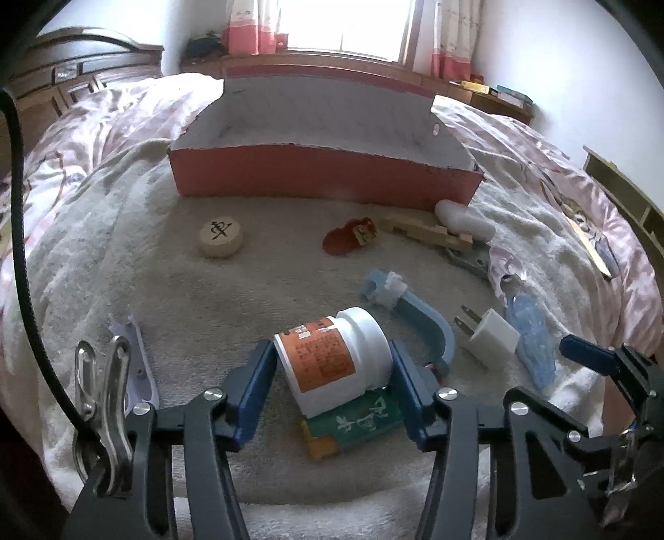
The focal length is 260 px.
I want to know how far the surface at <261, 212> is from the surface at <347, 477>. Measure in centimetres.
Looks like 18.7 cm.
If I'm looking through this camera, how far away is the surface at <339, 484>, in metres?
Around 0.091 m.
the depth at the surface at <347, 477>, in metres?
Estimated at 0.094 m.
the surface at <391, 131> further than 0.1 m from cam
yes
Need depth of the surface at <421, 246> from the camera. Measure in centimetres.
It's roughly 19.2 cm from the lens.
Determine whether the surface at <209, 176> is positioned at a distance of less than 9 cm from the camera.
no
